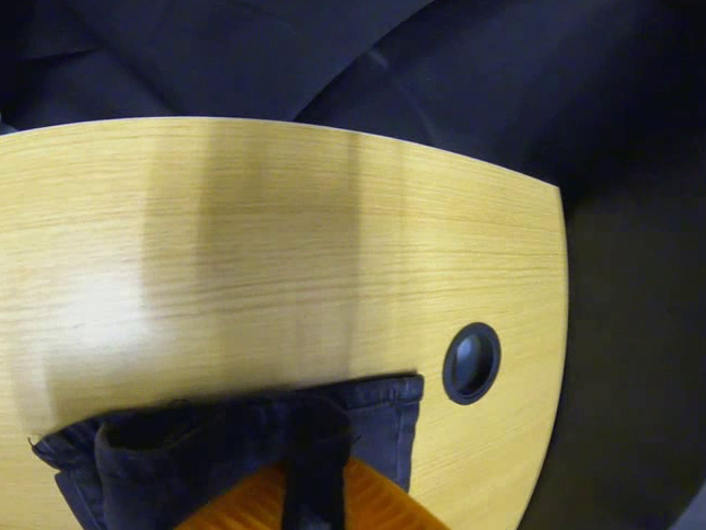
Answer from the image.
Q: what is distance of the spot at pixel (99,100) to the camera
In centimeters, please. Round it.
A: 50 centimeters
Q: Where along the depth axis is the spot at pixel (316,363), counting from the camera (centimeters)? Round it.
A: 15 centimeters
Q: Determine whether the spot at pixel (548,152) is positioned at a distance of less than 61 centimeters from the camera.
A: yes
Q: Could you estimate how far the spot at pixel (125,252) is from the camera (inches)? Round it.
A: 4 inches
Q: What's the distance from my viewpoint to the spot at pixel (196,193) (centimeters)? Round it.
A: 13 centimeters
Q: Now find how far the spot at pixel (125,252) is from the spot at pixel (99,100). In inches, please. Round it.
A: 27 inches
